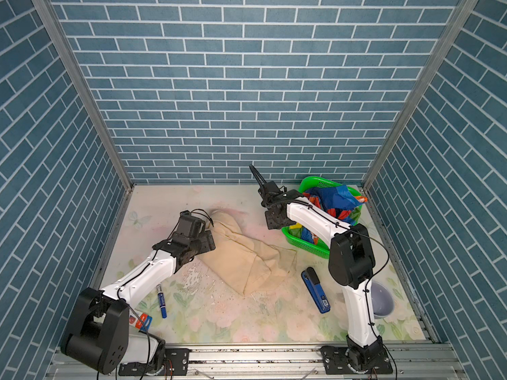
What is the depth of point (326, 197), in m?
0.940
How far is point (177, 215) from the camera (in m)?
1.120
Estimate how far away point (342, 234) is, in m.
0.579
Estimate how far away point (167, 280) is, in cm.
92.3
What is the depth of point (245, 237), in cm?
96.0
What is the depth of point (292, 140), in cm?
107.9
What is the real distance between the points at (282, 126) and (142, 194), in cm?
73.0
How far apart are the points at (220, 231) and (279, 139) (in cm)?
48.2
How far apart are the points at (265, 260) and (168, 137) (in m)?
0.653
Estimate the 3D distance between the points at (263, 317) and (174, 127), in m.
0.805
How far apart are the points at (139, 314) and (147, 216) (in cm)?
43.0
